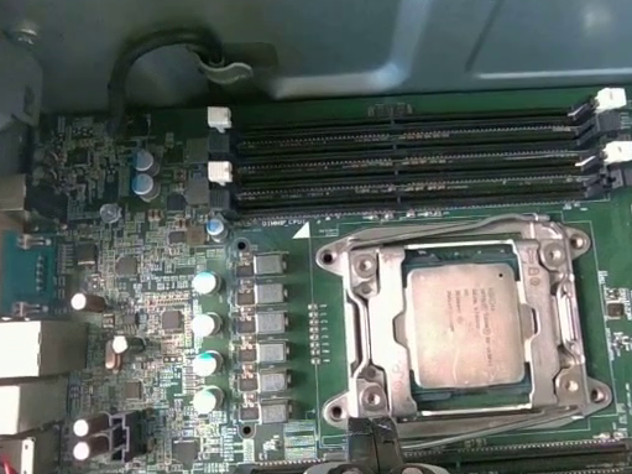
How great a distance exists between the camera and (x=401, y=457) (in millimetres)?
126

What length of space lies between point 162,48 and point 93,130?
5.5 cm

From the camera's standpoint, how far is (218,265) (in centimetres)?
18.4

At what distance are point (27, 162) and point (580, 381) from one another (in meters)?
0.218

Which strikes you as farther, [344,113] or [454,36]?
[344,113]

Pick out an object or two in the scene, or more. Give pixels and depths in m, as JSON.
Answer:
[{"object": "cpu cover", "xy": [538, 303], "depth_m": 0.169}, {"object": "green motherboard", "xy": [170, 303], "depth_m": 0.183}]

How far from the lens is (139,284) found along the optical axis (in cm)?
18.5

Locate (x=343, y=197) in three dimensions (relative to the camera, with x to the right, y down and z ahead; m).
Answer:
(0.010, -0.015, 0.183)

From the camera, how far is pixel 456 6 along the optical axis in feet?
0.473

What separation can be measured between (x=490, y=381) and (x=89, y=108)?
0.182 meters

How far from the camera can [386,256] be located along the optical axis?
0.574 feet

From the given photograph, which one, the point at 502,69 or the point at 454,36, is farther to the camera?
the point at 502,69

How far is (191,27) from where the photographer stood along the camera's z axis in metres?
0.155

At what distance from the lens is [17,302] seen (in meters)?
0.178

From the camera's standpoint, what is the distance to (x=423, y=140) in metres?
0.186

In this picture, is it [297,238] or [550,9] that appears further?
[297,238]

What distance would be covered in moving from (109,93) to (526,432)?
18.6 centimetres

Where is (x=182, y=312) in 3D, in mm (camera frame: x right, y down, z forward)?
(-49, 28, 182)
